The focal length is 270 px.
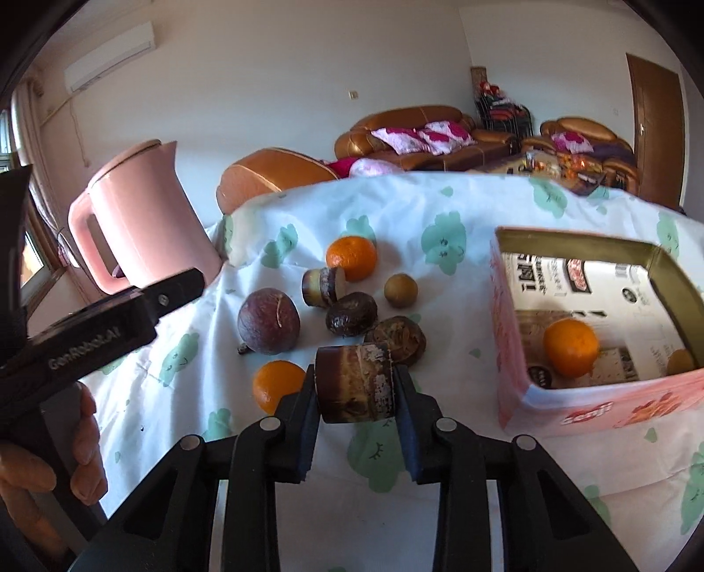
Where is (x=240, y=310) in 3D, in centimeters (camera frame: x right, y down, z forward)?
(-8.3, 0.6, 18.4)

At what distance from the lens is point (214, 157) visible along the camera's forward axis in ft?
5.758

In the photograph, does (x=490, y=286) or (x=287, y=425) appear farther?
(x=490, y=286)

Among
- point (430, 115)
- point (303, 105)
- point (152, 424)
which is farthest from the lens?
point (430, 115)

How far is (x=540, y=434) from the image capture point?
107 mm

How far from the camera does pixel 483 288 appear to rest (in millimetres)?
211

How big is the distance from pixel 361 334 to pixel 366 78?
308.9cm

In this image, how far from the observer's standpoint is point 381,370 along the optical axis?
10.4 centimetres

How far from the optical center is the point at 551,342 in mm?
131

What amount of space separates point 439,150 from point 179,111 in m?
2.260

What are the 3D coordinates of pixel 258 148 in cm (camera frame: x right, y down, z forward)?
(-82.7, -133.2, 194.2)

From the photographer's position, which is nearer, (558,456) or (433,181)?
(558,456)

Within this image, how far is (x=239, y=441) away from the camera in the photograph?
0.065m

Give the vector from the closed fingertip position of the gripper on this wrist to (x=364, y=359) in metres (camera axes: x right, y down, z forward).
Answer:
(0.003, -0.014, -0.022)

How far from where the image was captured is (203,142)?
1633 millimetres

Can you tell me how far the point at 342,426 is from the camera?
14.8cm

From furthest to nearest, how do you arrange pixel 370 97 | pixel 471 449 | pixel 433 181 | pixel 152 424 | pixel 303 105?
pixel 370 97 > pixel 303 105 > pixel 433 181 > pixel 152 424 > pixel 471 449

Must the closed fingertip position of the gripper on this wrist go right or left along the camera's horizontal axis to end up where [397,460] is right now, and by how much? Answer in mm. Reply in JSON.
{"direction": "right", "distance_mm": 21}

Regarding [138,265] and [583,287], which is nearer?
[583,287]

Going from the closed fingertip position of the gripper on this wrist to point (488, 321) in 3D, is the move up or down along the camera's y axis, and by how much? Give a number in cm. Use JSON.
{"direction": "up", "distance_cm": 2.3}

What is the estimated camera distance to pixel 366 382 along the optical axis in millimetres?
102

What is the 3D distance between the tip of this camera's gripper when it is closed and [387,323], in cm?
5.5

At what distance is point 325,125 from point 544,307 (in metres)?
2.677

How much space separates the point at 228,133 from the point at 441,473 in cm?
244.6

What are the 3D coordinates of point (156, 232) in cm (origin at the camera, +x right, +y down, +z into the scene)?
(-24.4, -8.7, 25.8)

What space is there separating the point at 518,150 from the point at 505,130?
0.452 m

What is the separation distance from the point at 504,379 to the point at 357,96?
9.866ft
